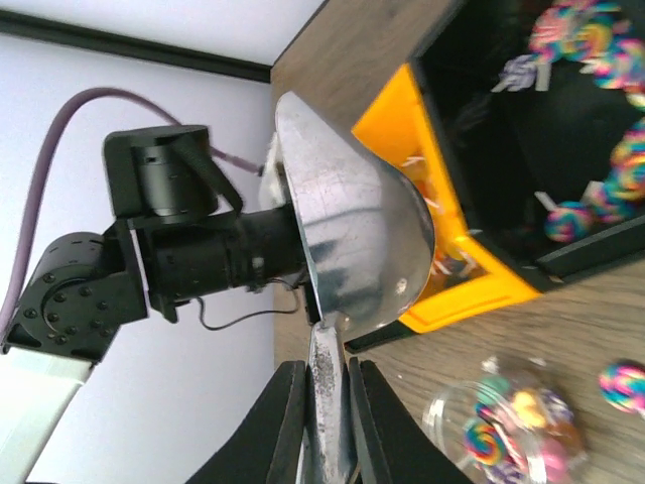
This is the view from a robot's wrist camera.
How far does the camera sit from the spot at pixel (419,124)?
26.9 cm

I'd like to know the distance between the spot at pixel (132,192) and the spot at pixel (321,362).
22.2 cm

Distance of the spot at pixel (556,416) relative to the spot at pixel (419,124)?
21.3 cm

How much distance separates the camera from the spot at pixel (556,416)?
25.3 cm

